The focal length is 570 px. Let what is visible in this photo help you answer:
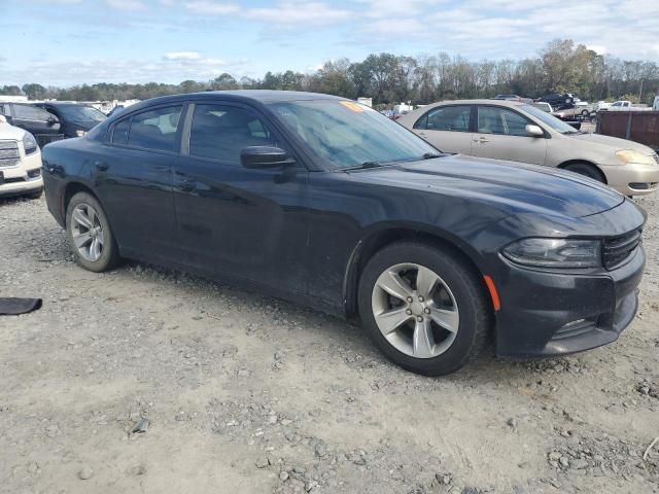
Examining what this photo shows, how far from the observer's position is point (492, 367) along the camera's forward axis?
335 cm

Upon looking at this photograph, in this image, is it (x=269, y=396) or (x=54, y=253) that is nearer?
(x=269, y=396)

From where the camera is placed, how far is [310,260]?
3.53 metres

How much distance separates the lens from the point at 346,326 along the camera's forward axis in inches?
156

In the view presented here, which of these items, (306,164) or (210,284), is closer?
(306,164)

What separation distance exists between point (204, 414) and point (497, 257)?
5.46ft

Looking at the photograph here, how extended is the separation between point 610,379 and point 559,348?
57cm

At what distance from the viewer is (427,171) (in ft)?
11.8

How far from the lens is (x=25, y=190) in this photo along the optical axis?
8.72m

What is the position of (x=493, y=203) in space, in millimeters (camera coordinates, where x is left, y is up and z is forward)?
(-843, 225, 2932)

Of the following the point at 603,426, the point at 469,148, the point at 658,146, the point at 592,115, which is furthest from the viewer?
the point at 592,115

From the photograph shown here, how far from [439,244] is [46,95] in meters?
70.9

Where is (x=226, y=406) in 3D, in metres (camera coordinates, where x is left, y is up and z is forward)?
(0.54, -0.82, 2.96)

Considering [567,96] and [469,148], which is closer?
[469,148]

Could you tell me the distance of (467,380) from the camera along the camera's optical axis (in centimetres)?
320

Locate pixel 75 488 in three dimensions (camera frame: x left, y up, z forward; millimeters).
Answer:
(1043, -992, 2348)

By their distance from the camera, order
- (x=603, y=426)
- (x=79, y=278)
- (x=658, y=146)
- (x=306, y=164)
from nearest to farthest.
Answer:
(x=603, y=426) → (x=306, y=164) → (x=79, y=278) → (x=658, y=146)

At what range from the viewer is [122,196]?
4.61 meters

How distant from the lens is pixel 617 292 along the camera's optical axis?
2885 millimetres

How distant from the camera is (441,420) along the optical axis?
9.25 ft

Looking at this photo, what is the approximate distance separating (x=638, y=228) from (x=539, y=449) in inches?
56.4

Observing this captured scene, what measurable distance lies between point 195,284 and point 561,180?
9.78 ft

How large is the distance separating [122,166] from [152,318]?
1.31 meters
